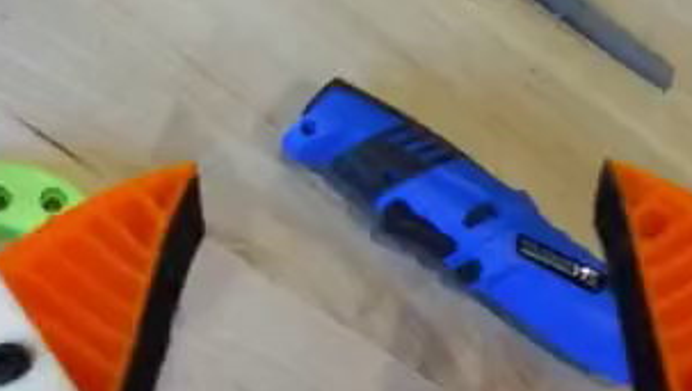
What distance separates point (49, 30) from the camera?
14.12 inches

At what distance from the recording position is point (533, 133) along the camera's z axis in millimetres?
439

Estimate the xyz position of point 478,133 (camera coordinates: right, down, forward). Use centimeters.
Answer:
(6.8, -3.2, 42.7)

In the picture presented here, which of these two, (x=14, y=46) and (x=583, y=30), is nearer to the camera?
(x=14, y=46)

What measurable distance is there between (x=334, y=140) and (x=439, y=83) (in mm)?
91

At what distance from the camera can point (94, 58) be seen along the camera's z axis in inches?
14.29

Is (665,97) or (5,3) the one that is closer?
(5,3)

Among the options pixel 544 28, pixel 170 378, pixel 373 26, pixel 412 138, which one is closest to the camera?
pixel 170 378

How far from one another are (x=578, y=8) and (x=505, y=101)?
0.081 meters

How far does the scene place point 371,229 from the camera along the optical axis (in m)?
0.388

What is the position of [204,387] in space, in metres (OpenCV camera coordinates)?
(-0.056, 0.076, 0.341)

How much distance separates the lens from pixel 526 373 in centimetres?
39.6

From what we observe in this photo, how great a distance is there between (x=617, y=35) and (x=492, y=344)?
0.202 m

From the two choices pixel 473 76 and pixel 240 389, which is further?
pixel 473 76

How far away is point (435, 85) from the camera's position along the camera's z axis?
42.5 centimetres

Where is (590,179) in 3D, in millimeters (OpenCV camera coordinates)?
(132, -9, 445)

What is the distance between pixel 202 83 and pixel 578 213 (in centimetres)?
20.5

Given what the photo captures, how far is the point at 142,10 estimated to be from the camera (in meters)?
0.378

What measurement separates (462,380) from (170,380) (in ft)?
0.429

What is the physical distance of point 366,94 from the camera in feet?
1.220

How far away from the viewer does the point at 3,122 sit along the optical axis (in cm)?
34.1

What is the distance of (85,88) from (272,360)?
0.139m

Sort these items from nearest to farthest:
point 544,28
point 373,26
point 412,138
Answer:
1. point 412,138
2. point 373,26
3. point 544,28
